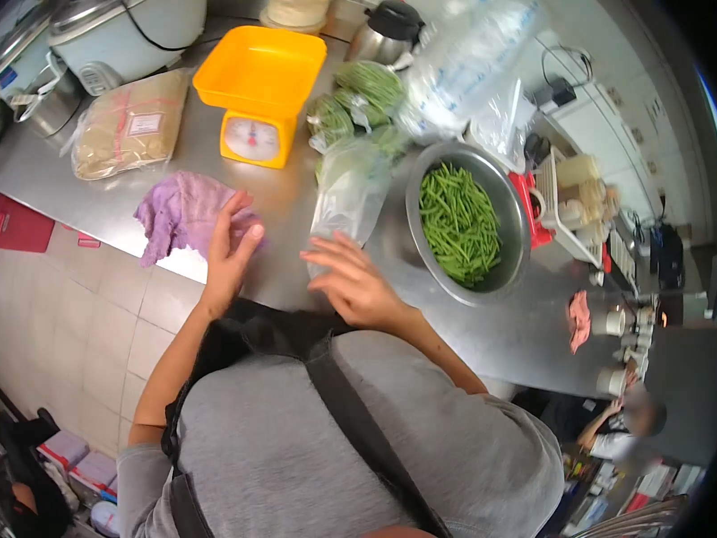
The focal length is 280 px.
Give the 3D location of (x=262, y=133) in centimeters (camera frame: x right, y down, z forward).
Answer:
(-14.4, -21.3, 37.4)

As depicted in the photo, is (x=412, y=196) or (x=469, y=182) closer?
(x=412, y=196)

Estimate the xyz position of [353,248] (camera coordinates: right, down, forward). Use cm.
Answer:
(-0.7, -2.6, 35.3)

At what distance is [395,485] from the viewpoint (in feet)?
0.436

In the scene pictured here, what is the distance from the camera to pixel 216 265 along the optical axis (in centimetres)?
31.3

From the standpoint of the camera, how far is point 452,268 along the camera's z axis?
48.6cm

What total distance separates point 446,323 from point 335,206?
1.073ft

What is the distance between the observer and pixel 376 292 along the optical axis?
0.325 meters

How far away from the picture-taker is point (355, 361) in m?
0.236

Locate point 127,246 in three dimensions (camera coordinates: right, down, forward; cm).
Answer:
(-40.6, -4.5, 36.2)

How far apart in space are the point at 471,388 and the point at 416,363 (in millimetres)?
183

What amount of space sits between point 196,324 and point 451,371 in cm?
34.8

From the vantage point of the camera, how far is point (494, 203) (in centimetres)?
54.5

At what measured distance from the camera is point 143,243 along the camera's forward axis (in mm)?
360

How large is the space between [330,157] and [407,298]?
289 millimetres

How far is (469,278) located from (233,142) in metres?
0.490

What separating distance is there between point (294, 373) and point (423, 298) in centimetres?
34.5

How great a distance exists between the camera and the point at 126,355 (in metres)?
0.919

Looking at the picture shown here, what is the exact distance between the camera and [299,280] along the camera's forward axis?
44.6 centimetres
